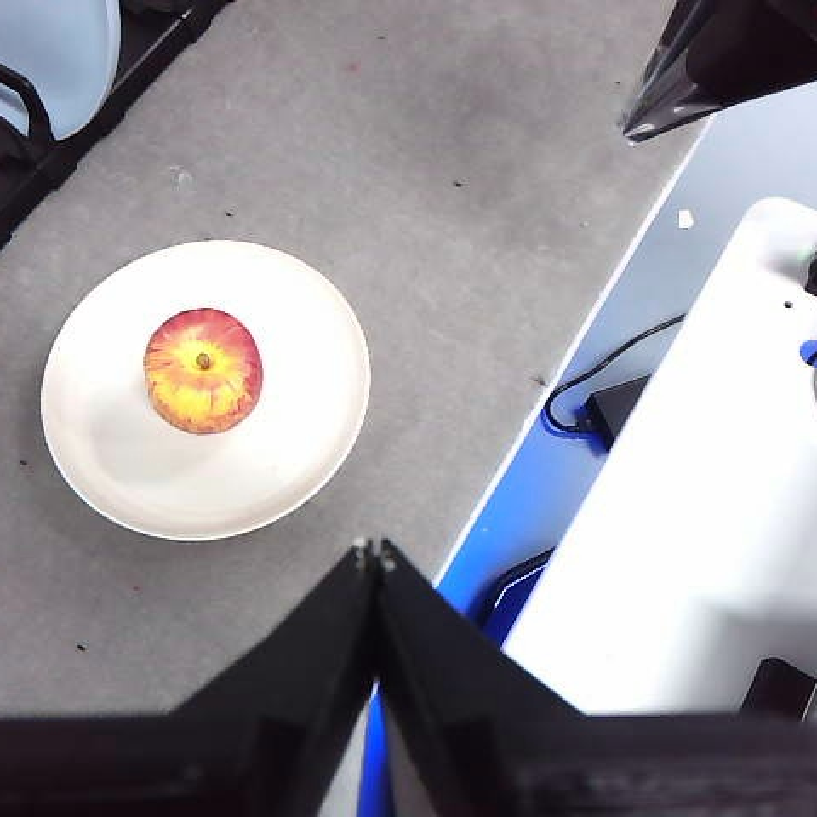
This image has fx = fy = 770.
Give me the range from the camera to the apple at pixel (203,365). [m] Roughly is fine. 0.46 metres.
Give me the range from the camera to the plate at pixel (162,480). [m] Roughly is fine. 0.48 metres.
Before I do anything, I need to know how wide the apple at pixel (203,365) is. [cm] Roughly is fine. 7 centimetres.
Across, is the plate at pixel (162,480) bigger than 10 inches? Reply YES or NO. NO.
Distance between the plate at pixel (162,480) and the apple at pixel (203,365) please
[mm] 79 millimetres.
